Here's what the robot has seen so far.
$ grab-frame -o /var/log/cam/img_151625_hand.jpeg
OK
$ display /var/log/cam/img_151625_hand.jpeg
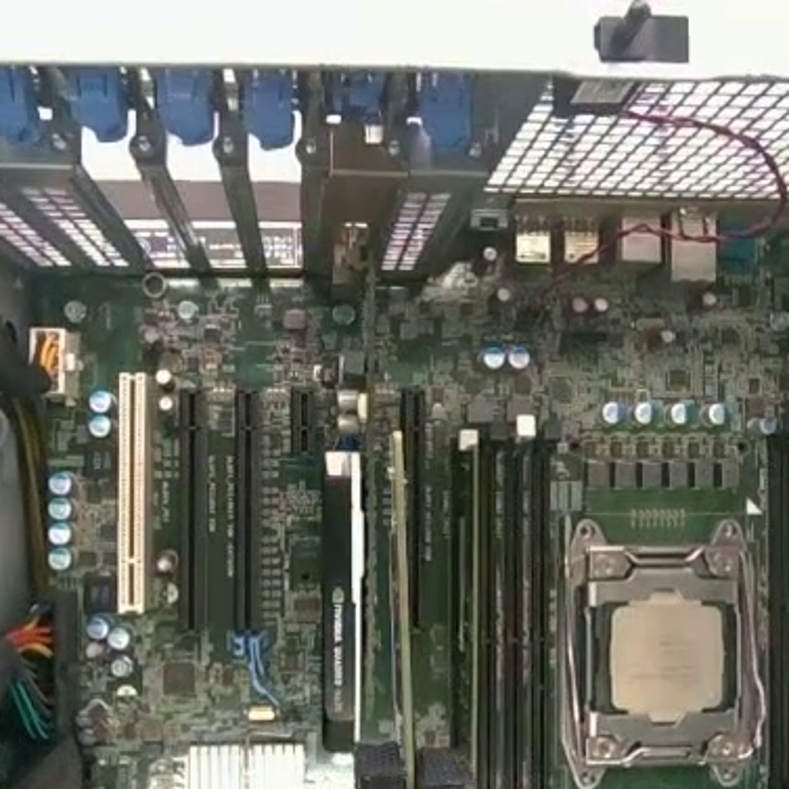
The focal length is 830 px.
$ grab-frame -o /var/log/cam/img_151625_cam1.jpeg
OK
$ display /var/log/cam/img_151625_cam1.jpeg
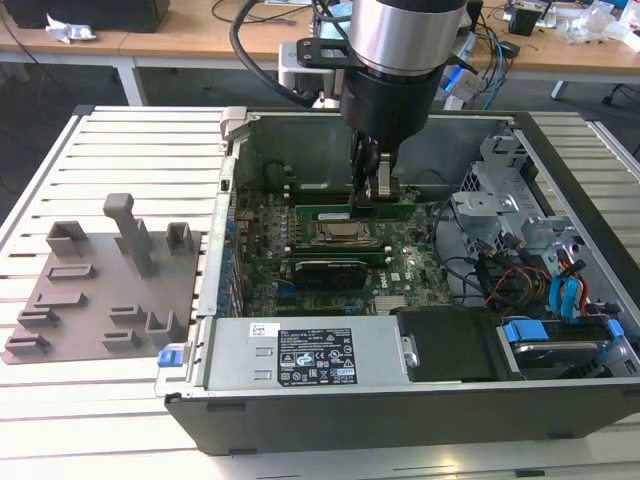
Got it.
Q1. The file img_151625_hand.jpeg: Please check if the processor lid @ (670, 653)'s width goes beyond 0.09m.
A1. No.

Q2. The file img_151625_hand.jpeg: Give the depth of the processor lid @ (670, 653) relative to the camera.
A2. Approx. 0.311m.

